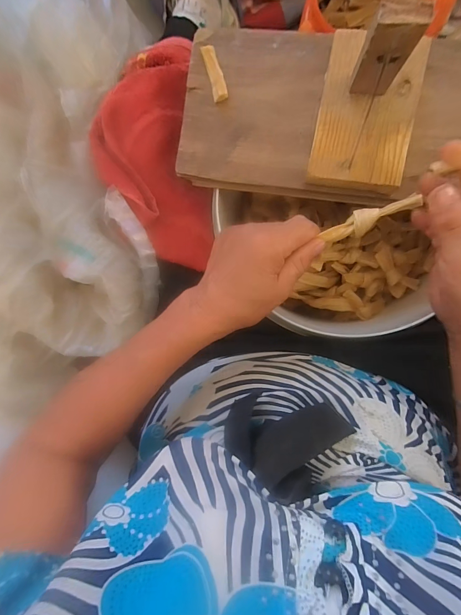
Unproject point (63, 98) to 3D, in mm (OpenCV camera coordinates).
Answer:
(-191, -239, 374)

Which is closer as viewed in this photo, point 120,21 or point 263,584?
point 263,584

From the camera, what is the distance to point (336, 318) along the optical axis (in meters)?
0.477

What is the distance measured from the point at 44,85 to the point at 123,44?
0.476ft

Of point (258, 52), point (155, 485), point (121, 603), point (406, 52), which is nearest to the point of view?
point (121, 603)

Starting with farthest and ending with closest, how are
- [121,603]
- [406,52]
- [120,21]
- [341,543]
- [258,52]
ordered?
[120,21]
[258,52]
[406,52]
[341,543]
[121,603]

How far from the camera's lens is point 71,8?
39.9 cm

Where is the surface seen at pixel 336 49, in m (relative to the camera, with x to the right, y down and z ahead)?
(0.102, -0.249, 0.315)

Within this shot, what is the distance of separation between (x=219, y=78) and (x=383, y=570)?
42.7 cm

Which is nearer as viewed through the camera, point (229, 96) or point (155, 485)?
point (155, 485)

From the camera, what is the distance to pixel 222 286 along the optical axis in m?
0.264

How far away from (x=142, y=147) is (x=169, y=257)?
0.130 meters

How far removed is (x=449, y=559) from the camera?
170mm

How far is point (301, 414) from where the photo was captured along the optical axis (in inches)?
9.19

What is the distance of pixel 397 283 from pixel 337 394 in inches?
9.23

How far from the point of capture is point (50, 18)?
15.30 inches

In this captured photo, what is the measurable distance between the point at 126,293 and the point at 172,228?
97 millimetres

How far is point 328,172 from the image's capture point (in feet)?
1.049

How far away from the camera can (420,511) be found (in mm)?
188

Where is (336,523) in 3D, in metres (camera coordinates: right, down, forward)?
(0.058, 0.118, 0.179)

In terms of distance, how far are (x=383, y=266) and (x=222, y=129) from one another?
10.32 inches

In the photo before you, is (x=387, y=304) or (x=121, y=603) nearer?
(x=121, y=603)

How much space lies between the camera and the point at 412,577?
0.546 ft
